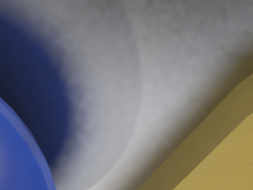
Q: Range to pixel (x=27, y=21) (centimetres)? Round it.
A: 17
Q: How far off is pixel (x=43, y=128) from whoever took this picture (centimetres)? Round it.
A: 19
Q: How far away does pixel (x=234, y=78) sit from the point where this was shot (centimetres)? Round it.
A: 17
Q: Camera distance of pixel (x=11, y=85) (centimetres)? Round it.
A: 19
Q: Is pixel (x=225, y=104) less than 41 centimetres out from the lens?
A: yes
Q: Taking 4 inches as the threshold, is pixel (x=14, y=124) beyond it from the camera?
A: yes
